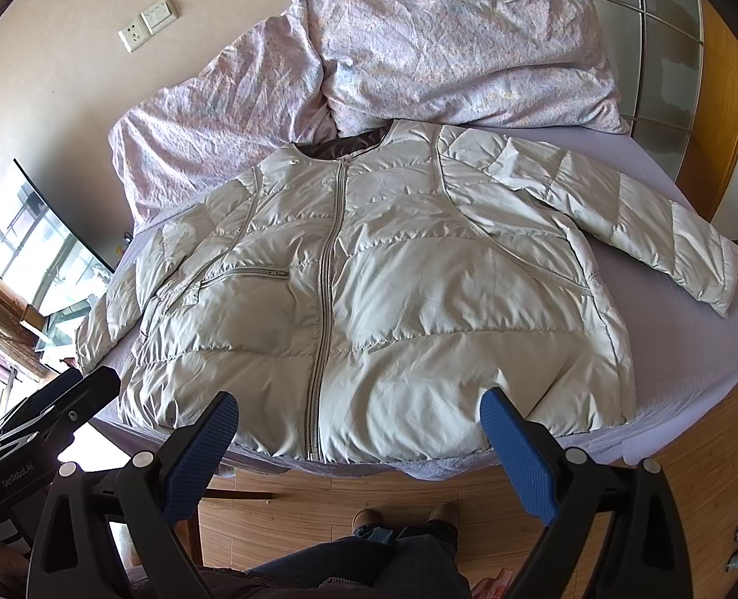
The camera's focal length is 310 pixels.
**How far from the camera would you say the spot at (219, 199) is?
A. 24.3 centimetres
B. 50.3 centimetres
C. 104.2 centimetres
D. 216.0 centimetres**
B

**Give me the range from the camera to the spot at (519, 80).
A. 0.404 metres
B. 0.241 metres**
A

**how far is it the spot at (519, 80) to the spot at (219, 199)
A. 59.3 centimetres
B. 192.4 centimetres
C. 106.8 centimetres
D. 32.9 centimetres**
A

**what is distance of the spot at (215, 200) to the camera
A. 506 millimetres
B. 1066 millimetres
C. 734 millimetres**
A

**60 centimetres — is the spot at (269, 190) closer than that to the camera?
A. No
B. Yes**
B

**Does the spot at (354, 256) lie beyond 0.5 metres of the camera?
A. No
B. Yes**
A

